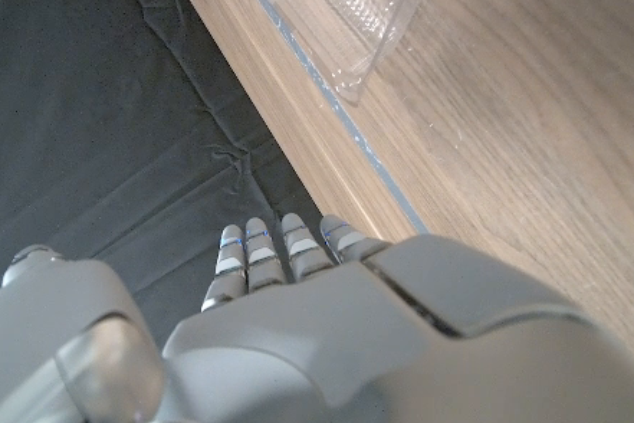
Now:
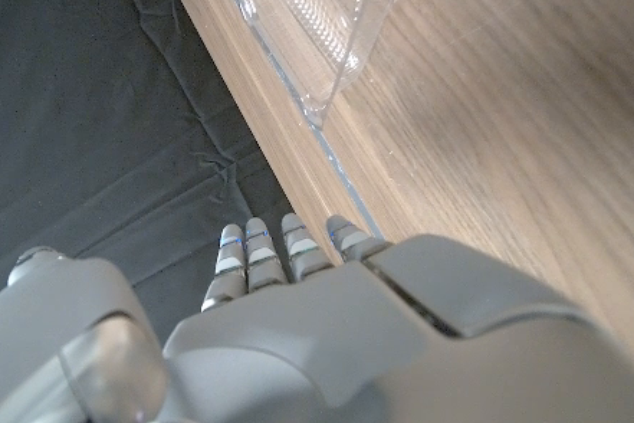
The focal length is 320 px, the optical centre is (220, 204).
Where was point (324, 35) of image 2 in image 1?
[354, 5]
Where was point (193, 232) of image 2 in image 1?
[209, 226]
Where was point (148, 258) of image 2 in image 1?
[166, 254]
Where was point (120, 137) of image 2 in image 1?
[130, 134]
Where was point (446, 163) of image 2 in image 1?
[500, 129]
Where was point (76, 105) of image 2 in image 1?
[84, 105]
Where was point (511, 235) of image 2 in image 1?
[579, 200]
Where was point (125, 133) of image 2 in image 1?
[135, 129]
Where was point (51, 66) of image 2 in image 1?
[56, 67]
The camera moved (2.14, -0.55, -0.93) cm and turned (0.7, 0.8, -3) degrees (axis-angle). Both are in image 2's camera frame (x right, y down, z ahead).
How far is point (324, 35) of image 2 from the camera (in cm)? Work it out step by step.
Same point in image 1: (354, 5)
Lens distortion: small, but non-square pixels can throw off triangulation
Depth ~ 24.6 cm
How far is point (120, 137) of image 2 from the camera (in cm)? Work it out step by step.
Same point in image 1: (130, 134)
Lens distortion: small
Corrected for the turn = (130, 134) rotated by (-0.7, -0.8, 3) degrees = (129, 133)
Disparity in x = 129 - 120 = 9 px, too small to triangulate
Depth ~ 67.4 cm
